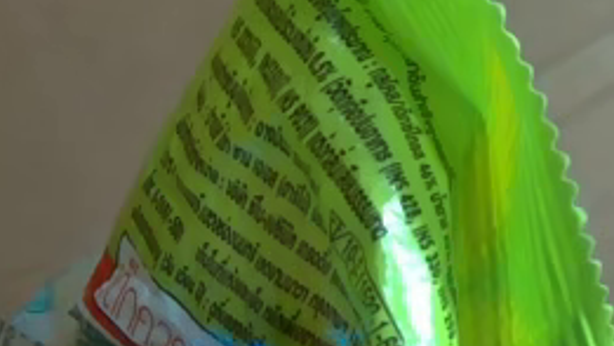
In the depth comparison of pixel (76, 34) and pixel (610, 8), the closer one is pixel (610, 8).
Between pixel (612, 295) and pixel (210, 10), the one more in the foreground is pixel (612, 295).
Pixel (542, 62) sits 23.3 cm from the camera.
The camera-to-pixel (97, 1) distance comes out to 26.6 cm.
